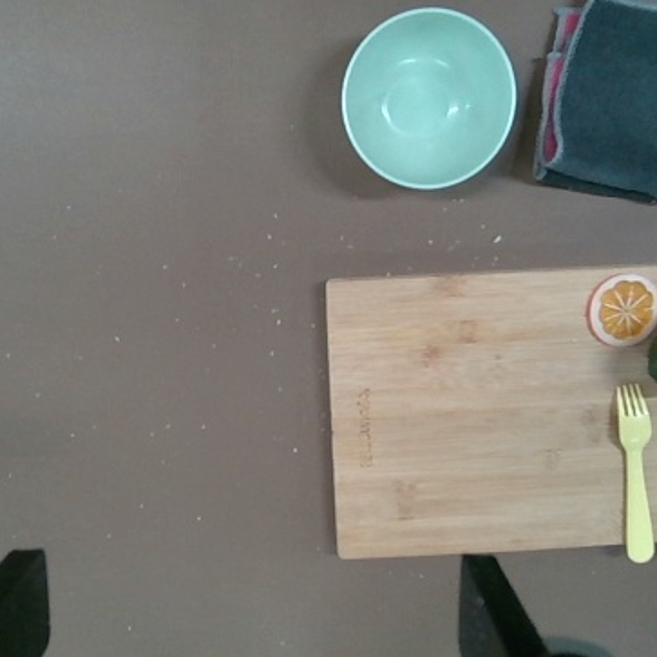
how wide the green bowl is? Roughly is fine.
118 mm
